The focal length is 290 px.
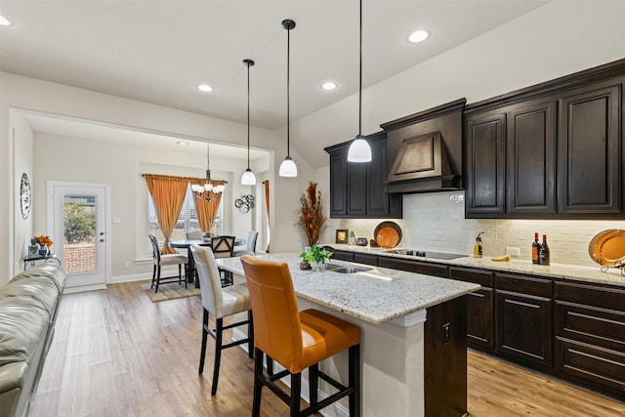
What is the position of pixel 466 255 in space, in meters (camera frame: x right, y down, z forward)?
(1.84, 0.56, 3.52)

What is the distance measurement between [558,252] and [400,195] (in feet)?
6.26

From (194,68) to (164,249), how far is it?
4945mm

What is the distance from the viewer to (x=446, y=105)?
127 inches

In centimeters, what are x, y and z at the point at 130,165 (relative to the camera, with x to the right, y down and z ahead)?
(-398, -94, 641)

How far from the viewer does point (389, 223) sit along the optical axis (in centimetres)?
454

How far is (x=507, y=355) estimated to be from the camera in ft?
8.83

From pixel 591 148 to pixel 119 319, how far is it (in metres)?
5.57

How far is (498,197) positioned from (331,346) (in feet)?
7.69

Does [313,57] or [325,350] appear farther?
[313,57]

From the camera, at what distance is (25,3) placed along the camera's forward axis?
2.22 m

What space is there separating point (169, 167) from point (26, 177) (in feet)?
9.02

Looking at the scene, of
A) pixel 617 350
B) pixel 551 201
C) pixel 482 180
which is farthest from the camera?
pixel 482 180

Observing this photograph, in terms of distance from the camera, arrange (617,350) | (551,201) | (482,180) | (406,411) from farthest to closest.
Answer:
(482,180)
(551,201)
(617,350)
(406,411)

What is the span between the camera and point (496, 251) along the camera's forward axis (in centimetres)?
327

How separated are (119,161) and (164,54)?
4299 mm

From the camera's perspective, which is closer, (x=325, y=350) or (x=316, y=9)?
(x=325, y=350)

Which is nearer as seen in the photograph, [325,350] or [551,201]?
[325,350]

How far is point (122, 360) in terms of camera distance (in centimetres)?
290

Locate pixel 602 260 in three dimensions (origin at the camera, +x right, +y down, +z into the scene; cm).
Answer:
(249, 44, 252)

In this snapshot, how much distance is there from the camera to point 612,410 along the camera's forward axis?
208 cm

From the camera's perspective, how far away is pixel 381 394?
170 cm

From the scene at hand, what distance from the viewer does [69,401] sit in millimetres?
2268
